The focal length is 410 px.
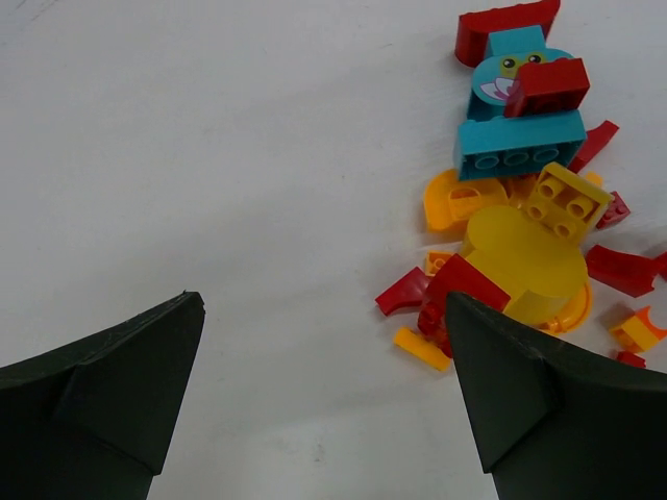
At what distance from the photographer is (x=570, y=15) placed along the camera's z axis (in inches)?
11.39

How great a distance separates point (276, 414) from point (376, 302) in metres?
0.087

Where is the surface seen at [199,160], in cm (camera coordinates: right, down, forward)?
(-10.2, -7.1, 30.4)

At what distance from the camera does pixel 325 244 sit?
0.265 meters

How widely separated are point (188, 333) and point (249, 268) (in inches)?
5.22

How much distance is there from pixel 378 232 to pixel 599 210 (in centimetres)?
12.1

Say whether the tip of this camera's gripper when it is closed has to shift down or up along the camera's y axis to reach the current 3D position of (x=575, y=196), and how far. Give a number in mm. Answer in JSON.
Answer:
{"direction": "up", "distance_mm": 44}

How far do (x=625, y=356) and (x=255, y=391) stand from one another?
20.3cm

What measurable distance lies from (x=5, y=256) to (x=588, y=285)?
400 millimetres

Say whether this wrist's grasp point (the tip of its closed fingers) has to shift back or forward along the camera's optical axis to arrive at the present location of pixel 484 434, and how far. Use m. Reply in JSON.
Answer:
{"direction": "back", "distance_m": 0.038}

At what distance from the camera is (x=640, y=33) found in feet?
0.902

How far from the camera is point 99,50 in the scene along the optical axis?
362mm

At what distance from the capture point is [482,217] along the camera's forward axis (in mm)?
217

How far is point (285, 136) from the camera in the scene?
0.977ft

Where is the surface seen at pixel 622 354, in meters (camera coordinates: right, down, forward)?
(0.149, 0.052, 0.211)

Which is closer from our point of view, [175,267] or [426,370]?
[426,370]

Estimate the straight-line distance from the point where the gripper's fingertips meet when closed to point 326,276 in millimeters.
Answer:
109

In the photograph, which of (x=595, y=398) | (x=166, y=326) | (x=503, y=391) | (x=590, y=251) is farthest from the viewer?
(x=590, y=251)

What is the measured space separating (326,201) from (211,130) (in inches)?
4.46

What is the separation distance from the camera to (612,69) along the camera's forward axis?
0.270 meters

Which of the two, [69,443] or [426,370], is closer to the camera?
[69,443]

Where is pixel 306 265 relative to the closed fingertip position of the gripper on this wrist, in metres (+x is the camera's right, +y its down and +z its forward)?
(-0.013, -0.010, 0.113)

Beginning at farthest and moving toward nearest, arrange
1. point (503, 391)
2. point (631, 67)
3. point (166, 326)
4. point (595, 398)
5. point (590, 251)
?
1. point (631, 67)
2. point (590, 251)
3. point (166, 326)
4. point (503, 391)
5. point (595, 398)

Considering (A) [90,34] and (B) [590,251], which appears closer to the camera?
(B) [590,251]

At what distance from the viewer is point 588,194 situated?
18.3 centimetres

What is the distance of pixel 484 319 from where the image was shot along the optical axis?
11.1 centimetres

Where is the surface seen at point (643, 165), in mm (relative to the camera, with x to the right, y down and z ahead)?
(187, -55, 246)
